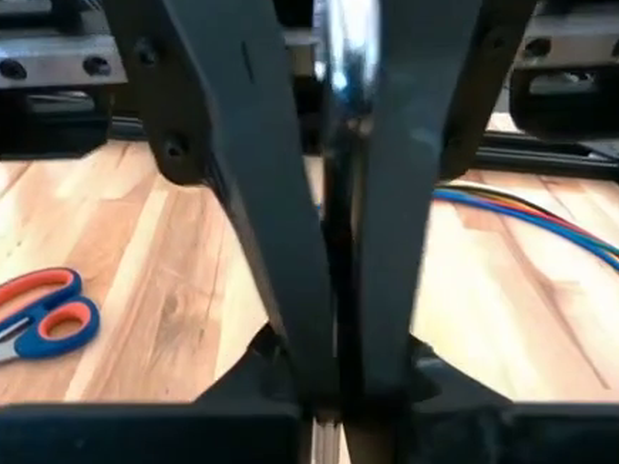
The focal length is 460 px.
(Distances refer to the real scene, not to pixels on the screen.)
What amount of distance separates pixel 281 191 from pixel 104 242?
35.4 centimetres

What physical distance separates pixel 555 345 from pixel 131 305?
1.032ft

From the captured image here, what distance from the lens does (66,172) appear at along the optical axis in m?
0.451

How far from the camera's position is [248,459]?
35 mm

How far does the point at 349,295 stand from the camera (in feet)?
0.238

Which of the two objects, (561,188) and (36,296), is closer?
(36,296)

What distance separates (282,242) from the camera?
0.226ft

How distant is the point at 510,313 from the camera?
0.374 meters

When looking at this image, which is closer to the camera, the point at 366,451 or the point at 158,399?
the point at 366,451

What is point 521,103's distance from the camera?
0.138 meters

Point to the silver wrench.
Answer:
(345, 56)

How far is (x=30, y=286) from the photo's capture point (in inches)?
12.47

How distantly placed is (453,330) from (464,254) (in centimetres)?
9.9

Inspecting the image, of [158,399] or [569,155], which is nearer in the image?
[158,399]

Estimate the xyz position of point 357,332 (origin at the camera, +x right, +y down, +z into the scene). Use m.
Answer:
(0.007, 0.015, 0.071)

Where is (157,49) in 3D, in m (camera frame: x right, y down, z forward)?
(-0.032, -0.039, 0.095)

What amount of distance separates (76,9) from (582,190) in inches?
22.73

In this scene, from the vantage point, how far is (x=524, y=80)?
0.441 ft
